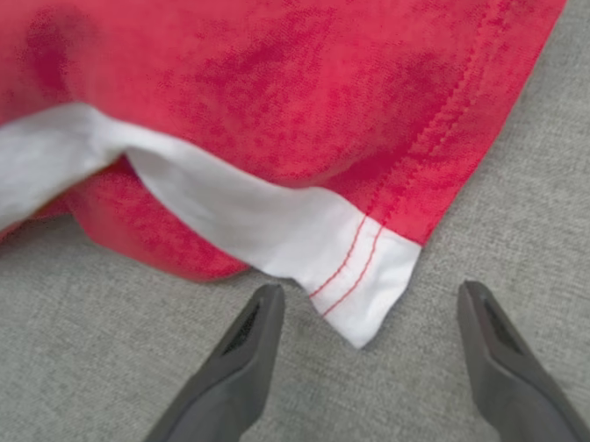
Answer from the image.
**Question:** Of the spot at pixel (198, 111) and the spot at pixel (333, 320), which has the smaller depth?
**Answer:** The spot at pixel (198, 111).

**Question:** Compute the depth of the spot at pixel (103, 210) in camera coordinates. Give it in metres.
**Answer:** 0.12 m.

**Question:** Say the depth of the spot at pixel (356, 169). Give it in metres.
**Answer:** 0.10 m.

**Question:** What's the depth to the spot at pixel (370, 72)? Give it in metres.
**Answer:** 0.09 m.

